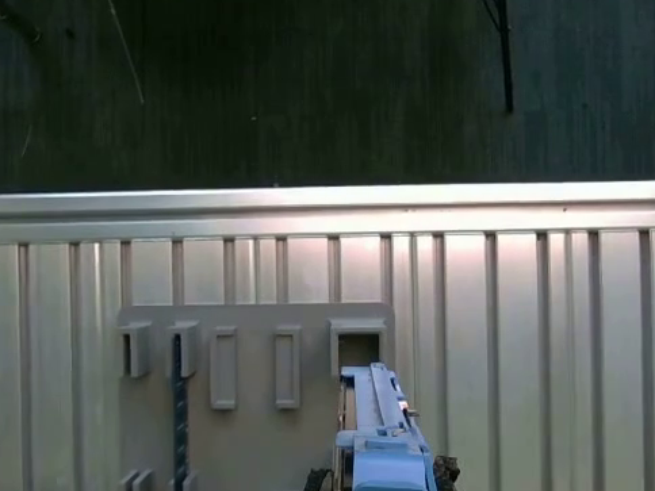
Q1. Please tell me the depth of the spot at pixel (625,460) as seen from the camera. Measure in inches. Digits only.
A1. 15.4

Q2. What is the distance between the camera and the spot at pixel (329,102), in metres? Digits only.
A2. 1.241

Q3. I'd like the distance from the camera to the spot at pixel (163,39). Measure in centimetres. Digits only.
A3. 126.8

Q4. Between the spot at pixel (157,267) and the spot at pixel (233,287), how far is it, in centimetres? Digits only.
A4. 6.0

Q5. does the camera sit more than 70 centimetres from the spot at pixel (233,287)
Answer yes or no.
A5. No

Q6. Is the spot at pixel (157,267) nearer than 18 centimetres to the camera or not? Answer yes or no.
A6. No

